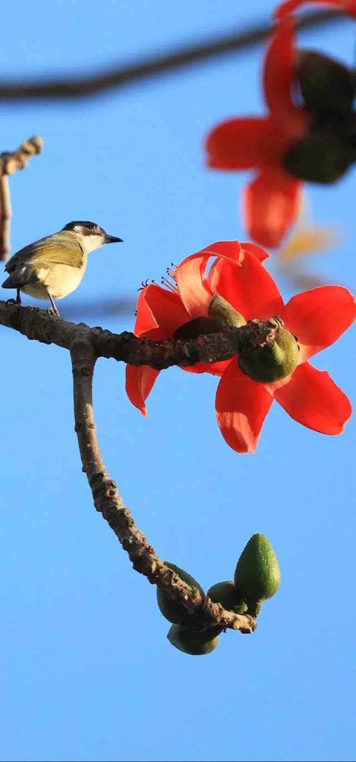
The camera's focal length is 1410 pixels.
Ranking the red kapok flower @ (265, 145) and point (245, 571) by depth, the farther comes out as point (245, 571).
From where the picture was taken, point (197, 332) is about 1.27 metres away.
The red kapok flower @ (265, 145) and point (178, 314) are 0.44 metres apart.
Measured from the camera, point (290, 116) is 0.85 metres away.
